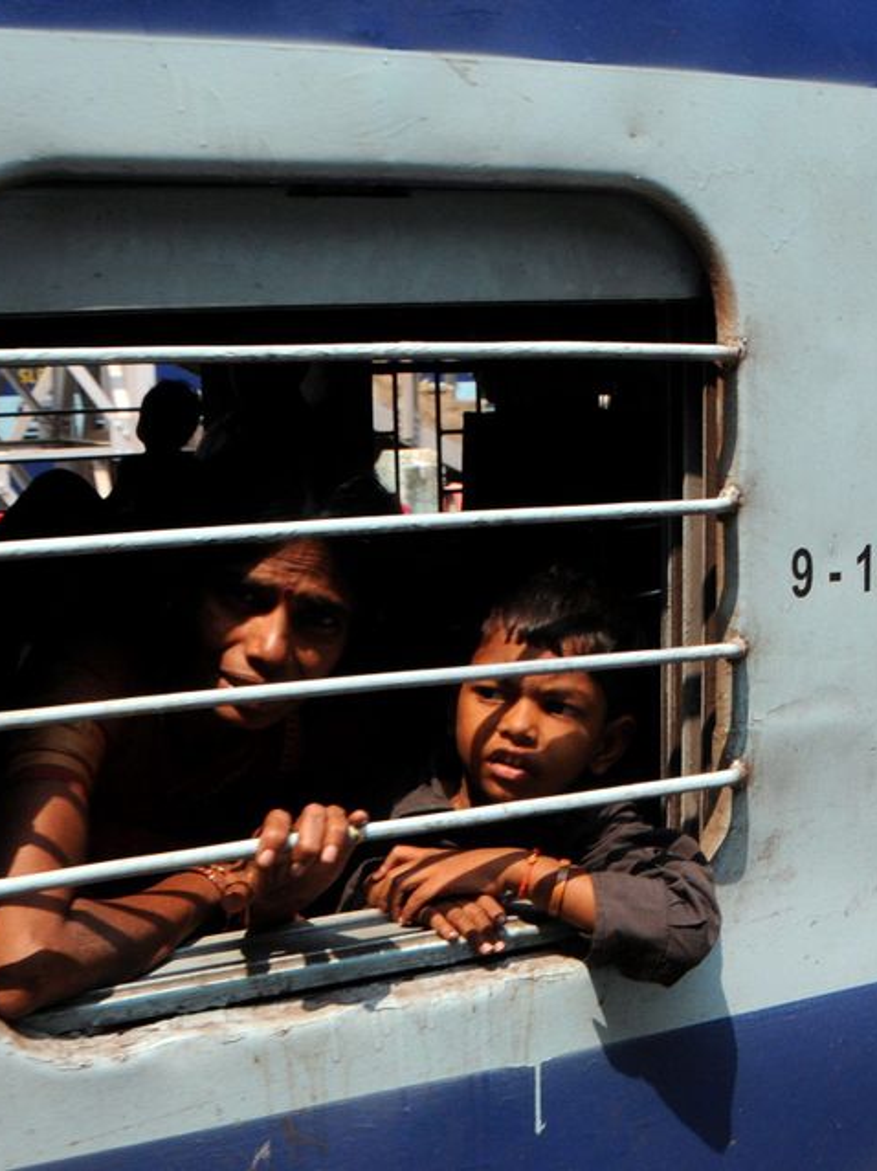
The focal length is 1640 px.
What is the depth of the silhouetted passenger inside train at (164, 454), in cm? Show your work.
Endpoints: (183, 379), (143, 528)
True size ≈ 21.0 cm
Size in the image = sqrt((183 - 143)^2 + (528 - 379)^2) = 154 px
Depth = focal length * true size / size in the image = 1640 * 21.0 / 154 = 223.6 cm
